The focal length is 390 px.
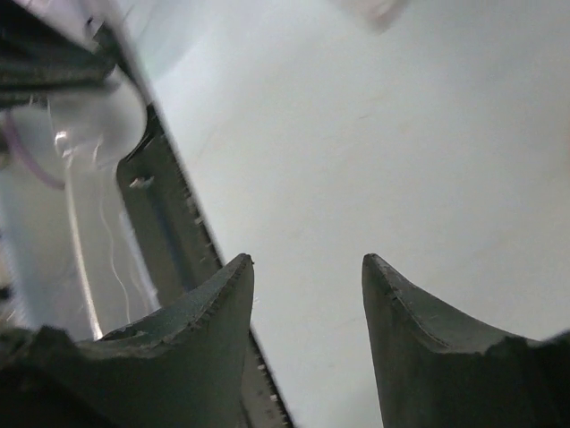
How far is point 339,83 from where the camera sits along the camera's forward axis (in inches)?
13.98

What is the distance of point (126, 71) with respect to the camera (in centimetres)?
53.9

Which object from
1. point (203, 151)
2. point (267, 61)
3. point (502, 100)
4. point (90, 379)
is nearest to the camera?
point (90, 379)

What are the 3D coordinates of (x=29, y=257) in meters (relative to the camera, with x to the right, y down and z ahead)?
(-0.453, 0.078, 0.709)

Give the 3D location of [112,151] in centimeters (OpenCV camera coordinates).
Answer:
(-10.4, -3.8, 23.9)

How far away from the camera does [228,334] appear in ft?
0.343

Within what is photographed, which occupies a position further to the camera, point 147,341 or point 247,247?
point 247,247

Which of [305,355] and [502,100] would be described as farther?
[305,355]

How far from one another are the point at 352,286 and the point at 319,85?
19.2 centimetres

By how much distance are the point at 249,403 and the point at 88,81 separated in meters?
0.348

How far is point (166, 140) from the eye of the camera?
1.617 ft

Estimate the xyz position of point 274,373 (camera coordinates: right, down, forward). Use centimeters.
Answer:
(-1.1, 16.6, 40.1)

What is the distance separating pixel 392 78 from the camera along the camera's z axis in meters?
0.326

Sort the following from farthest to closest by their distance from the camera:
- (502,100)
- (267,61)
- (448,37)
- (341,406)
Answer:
1. (267,61)
2. (341,406)
3. (448,37)
4. (502,100)

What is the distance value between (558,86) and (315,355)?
302mm

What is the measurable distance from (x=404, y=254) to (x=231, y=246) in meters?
0.195

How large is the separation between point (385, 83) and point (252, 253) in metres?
0.215

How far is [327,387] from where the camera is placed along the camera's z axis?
14.36 inches

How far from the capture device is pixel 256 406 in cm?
41.2

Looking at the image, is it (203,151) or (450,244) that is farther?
(203,151)

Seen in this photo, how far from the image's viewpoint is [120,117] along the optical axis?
237 millimetres

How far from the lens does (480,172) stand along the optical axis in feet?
0.941

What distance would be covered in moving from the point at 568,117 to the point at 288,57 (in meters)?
0.252
